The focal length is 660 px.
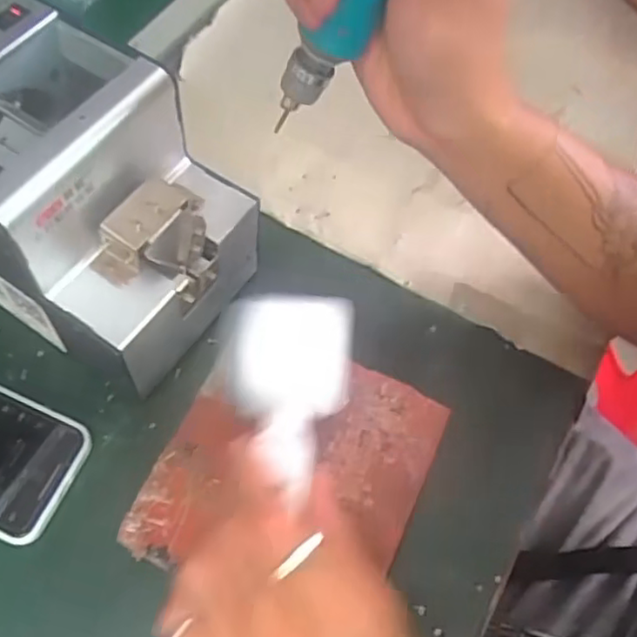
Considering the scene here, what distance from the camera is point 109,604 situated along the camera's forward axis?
347 millimetres

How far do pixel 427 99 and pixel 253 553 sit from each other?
211 millimetres

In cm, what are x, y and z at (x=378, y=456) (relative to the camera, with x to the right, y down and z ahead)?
(3.1, 7.3, 36.0)

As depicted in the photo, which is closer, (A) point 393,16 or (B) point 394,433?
(A) point 393,16

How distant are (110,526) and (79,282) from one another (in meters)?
0.138

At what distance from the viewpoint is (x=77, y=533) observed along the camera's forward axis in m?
0.362

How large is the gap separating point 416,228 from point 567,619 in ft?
0.964

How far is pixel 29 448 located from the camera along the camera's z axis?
1.237 feet

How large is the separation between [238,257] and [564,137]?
0.649 ft

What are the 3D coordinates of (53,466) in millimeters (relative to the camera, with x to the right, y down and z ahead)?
(-153, 85, 373)

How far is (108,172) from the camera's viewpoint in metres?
0.345

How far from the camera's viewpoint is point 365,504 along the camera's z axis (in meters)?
0.348

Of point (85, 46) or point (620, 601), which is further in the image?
point (620, 601)

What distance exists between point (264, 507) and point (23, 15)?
11.76 inches

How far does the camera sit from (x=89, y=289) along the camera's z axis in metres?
0.353

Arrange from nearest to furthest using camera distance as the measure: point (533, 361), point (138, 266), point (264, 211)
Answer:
1. point (138, 266)
2. point (533, 361)
3. point (264, 211)

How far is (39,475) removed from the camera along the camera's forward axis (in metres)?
0.369

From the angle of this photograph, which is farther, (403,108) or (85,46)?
(85,46)

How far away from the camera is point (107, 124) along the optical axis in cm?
33.0

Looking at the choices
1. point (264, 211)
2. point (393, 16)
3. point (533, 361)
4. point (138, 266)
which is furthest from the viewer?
point (264, 211)

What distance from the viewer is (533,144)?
1.095ft

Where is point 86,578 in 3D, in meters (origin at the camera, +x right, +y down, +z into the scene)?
(-0.126, 0.140, 0.352)

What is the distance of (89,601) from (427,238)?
1.047 feet
